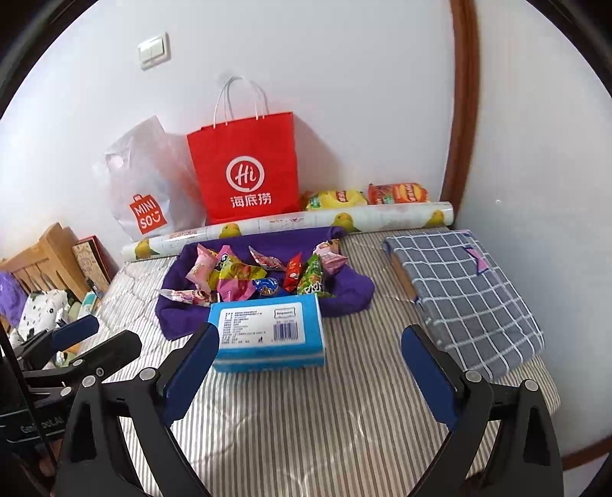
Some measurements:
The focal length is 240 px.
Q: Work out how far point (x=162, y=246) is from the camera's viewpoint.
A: 48.7 centimetres.
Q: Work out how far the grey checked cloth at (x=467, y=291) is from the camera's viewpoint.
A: 35.4 centimetres.
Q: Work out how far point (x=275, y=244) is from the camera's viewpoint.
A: 50.4 centimetres.
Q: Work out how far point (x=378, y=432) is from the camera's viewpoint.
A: 22.1 centimetres.
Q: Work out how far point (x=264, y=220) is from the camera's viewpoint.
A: 49.9 centimetres.
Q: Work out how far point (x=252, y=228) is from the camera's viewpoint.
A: 49.7 centimetres.
